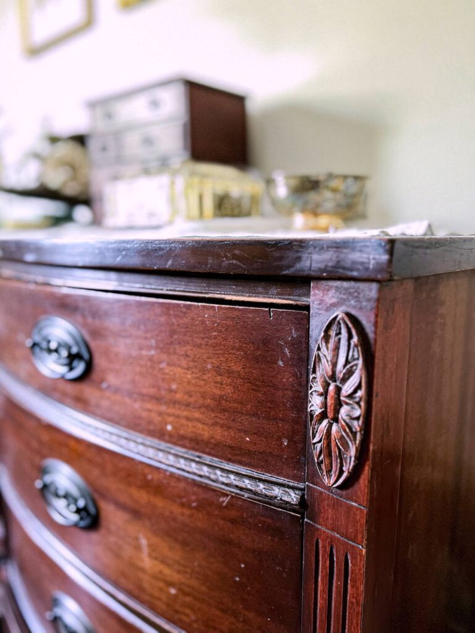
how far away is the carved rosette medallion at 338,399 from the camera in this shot Somewhere near 40.0 centimeters.
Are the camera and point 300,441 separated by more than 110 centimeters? No.
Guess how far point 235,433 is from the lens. Somewhere near 45.9 centimeters.
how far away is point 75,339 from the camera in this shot I'd estimate 55.5 centimeters.
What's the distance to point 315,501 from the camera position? It's 42.6 centimeters away.
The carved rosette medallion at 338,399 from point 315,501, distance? approx 7.7 centimeters
